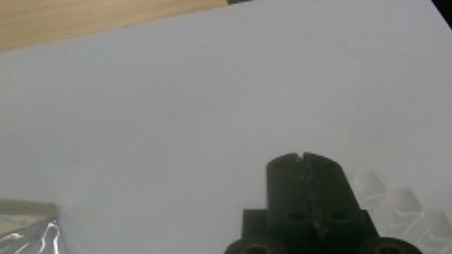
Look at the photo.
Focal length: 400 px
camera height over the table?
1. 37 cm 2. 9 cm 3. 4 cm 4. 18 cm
1. 37 cm
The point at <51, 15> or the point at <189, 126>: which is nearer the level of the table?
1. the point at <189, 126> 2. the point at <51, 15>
2. the point at <51, 15>
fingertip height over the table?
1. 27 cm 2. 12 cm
1. 27 cm
